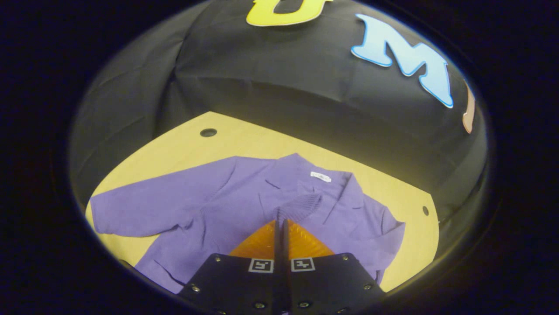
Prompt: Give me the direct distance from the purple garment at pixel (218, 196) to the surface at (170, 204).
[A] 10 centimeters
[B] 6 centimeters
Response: A

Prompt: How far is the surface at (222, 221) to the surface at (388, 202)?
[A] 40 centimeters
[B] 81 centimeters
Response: A

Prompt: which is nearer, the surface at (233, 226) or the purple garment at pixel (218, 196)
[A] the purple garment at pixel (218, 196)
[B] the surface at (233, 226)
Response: B

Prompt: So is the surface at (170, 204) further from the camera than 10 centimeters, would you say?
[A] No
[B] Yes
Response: B

